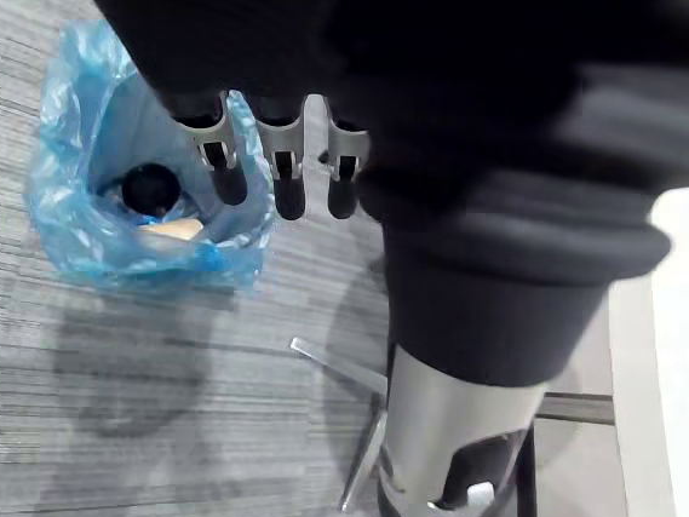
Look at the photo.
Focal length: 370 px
<question>Is it the case that the blue bag at (78, 220) is closer to the camera than the spot at (567, 465)? (Y/N)</question>
<answer>Y</answer>
<question>What's the depth of the spot at (19, 199) in this frame? (in centimeters) Tell me briefly.</question>
<answer>Close to 49.1 cm.</answer>
<question>Relative to the camera, is the spot at (98, 87) farther off than the spot at (52, 298)? (Y/N)</question>
<answer>N</answer>
<question>please estimate depth for the spot at (26, 30)
(in centimeters) Tell me briefly.</question>
<answer>That's 53.5 cm.</answer>
<question>Depth reading at the spot at (317, 56)? (in centimeters) Tell me briefly.</question>
<answer>Estimated at 6.2 cm.</answer>
<question>What's the depth of the spot at (116, 231) in this frame? (in centimeters) Tell me briefly.</question>
<answer>It's 29.5 cm away.</answer>
<question>How much distance lies between the spot at (52, 298) and the blue bag at (78, 220), point to point? (in centimeters) Tell me briefly.</question>
<answer>About 28.5 cm.</answer>
